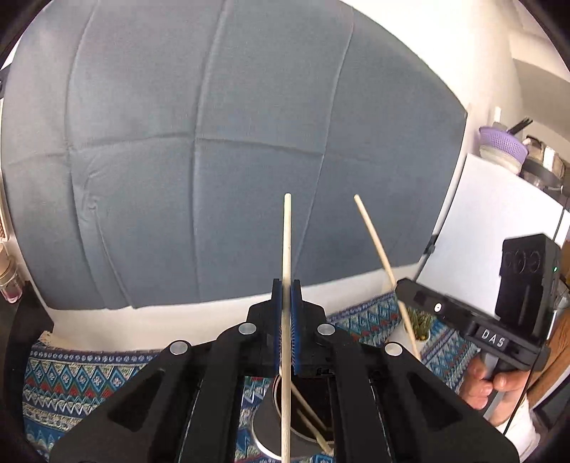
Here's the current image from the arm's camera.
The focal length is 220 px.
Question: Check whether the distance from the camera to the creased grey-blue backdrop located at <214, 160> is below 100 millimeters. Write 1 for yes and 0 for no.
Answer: 0

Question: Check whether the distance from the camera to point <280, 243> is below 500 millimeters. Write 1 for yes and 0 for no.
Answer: 1

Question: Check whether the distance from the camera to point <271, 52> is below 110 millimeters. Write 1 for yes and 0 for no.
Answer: 0

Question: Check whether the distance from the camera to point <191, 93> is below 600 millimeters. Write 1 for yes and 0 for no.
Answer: 1

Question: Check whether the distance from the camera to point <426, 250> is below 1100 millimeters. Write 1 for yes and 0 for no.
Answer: 1

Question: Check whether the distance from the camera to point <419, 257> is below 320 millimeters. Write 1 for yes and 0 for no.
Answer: 0

